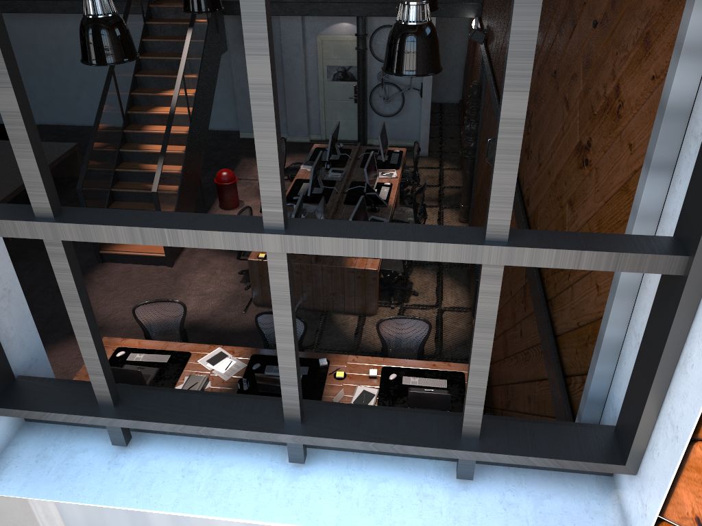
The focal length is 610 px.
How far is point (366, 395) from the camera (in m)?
5.860
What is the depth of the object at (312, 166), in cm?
1055.8
